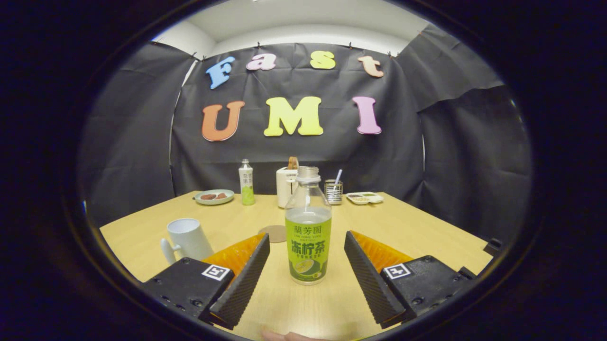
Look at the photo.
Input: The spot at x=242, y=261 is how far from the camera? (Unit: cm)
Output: about 8.7 cm
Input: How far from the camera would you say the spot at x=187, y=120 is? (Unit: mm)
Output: about 774 mm
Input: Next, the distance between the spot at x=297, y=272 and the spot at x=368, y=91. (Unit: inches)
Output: about 44.4 in
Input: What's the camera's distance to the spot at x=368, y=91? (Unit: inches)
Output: about 33.0 in
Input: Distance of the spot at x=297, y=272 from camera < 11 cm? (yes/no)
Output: no
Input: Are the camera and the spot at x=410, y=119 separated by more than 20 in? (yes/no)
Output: yes
